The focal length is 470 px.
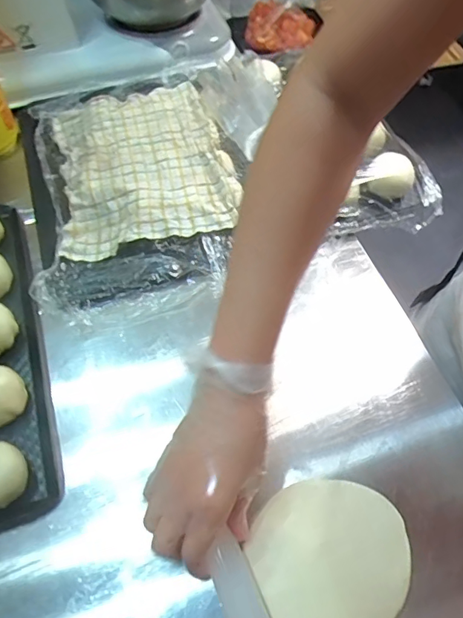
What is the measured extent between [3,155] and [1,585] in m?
0.518

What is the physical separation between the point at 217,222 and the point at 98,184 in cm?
14.8

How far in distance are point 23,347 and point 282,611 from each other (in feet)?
1.036

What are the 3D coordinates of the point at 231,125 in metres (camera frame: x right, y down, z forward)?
(0.000, -0.220, 0.566)

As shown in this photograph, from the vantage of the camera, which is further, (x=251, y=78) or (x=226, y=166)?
(x=251, y=78)

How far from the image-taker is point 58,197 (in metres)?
0.564

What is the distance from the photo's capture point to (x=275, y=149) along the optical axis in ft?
0.985

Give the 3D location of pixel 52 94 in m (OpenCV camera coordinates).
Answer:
(-0.251, -0.302, 0.663)

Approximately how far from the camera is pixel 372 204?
51.7 centimetres

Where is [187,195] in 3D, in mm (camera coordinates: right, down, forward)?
(-48, -123, 514)

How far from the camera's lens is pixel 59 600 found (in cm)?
33.7

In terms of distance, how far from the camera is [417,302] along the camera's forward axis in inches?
22.35

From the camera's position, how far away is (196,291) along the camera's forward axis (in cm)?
47.8

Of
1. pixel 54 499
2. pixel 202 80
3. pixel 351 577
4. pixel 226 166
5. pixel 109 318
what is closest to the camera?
pixel 351 577

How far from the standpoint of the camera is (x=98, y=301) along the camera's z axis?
46.2cm

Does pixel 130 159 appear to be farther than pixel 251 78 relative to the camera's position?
No

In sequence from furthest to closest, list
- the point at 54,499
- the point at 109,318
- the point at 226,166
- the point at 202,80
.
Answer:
1. the point at 202,80
2. the point at 226,166
3. the point at 109,318
4. the point at 54,499

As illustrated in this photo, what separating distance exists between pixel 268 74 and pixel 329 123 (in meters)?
0.381

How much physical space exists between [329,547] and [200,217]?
0.329 metres

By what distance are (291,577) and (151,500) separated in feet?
0.381

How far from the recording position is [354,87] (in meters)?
0.290

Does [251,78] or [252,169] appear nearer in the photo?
[252,169]

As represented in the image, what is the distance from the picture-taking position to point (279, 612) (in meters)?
0.329
